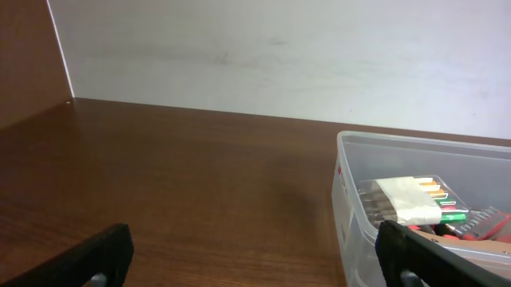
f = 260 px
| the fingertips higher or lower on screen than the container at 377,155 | lower |
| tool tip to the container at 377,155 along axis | 9.4 inches |
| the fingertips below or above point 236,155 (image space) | below |
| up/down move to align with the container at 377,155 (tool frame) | down 3.8 inches |
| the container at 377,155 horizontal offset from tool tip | right 6.5 inches |
